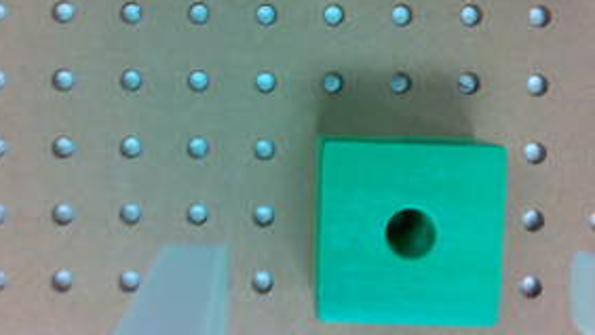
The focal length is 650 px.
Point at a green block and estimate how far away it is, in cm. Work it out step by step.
Location: (410, 218)
Endpoints: (406, 324), (413, 139)
Span in the image = sqrt((413 - 406)^2 + (324 - 139)^2) = 185 px
Actual span ≈ 6.1 cm
Distance from the camera = focal length * actual span / span in the image = 650 * 6.1 / 185 = 21.4 cm
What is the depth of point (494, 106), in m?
0.242
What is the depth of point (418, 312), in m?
0.213
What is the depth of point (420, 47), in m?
0.241
